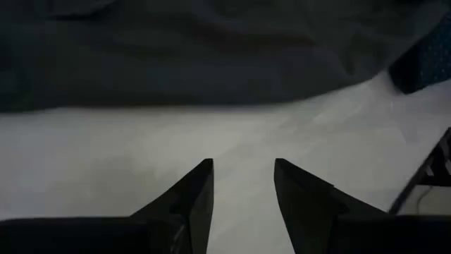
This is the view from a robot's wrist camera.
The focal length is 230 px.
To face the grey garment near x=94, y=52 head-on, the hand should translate 11 cm to the left and 5 cm up.
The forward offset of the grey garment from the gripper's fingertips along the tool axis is 9 cm.
